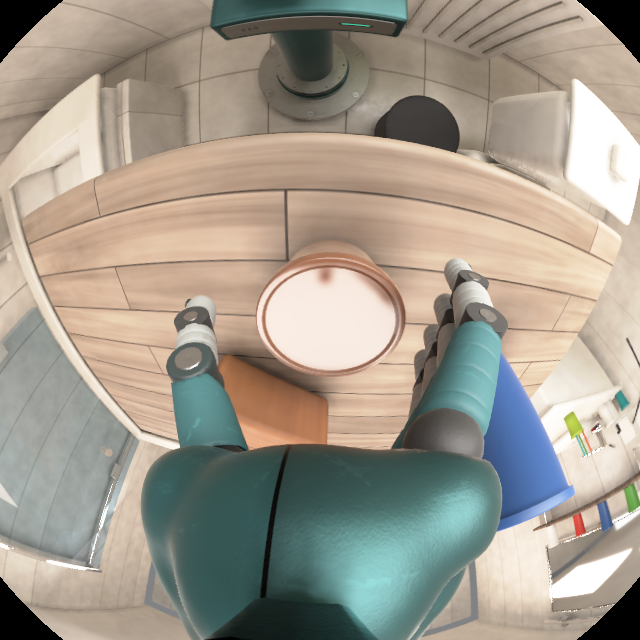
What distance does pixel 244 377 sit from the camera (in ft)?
0.851

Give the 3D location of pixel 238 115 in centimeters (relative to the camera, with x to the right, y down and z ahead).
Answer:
(-37.6, -94.3, 82.2)

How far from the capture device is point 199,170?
15.4 cm

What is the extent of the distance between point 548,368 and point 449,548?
44.7 centimetres

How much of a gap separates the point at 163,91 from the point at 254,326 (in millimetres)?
1209

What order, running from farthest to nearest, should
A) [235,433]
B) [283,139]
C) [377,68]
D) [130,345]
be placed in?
1. [377,68]
2. [130,345]
3. [283,139]
4. [235,433]

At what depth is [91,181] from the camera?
0.146 meters

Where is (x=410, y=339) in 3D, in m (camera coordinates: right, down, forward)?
(0.096, 0.021, 0.250)

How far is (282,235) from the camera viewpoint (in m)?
0.189

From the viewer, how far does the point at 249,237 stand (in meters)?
0.190

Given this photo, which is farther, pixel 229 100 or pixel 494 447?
pixel 229 100

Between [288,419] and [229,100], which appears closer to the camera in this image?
[288,419]

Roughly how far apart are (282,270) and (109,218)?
20.8 centimetres

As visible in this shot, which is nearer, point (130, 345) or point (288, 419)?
point (288, 419)

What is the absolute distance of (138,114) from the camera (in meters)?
0.516

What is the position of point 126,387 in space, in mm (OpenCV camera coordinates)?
(-372, 130, 361)

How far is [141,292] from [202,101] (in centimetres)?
119.7

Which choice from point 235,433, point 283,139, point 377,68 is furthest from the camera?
point 377,68

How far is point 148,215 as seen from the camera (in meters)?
0.174

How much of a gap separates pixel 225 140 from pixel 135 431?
2686 millimetres

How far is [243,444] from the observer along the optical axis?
75 mm

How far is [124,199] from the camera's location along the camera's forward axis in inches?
6.38

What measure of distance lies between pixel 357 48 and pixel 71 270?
124.2 cm
